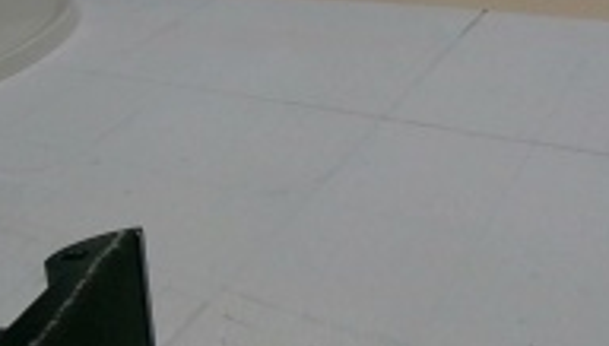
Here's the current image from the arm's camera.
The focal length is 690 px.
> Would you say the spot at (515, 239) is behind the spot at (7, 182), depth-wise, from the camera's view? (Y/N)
N
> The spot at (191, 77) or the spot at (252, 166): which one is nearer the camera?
spot at (252, 166)
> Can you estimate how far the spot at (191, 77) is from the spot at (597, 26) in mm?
227
